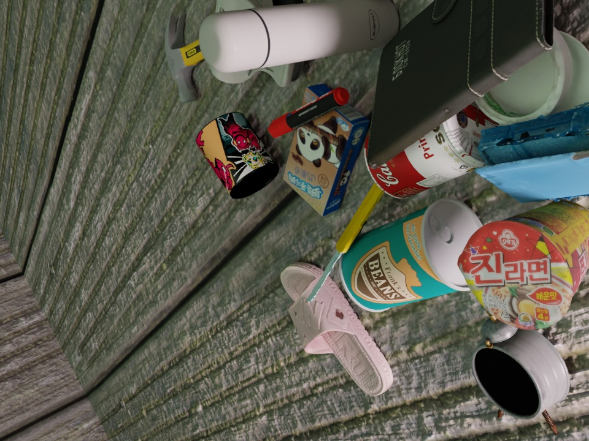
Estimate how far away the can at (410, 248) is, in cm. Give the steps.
Endpoints: (340, 259), (482, 225)
True span: about 16.5 cm
Span in the image = sqrt((482 - 340)^2 + (259 - 225)^2) = 146 px
Focal length: about 560 px
Depth = focal length * true span / span in the image = 560 * 16.5 / 146 = 63.3 cm
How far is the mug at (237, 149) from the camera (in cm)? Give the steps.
Endpoints: (214, 119), (260, 189)
True span: about 12.6 cm
Span in the image = sqrt((260 - 214)^2 + (189 - 119)^2) = 84 px
Depth = focal length * true span / span in the image = 560 * 12.6 / 84 = 84.0 cm
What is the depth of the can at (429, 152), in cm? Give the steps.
Endpoints: (381, 189), (497, 123)
True span: about 13.6 cm
Span in the image = sqrt((497 - 381)^2 + (189 - 123)^2) = 133 px
Depth = focal length * true span / span in the image = 560 * 13.6 / 133 = 57.3 cm
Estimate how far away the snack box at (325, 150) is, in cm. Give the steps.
Endpoints: (350, 104), (320, 215)
True span: about 14.9 cm
Span in the image = sqrt((350 - 320)^2 + (215 - 104)^2) = 115 px
Depth = focal length * true span / span in the image = 560 * 14.9 / 115 = 72.6 cm
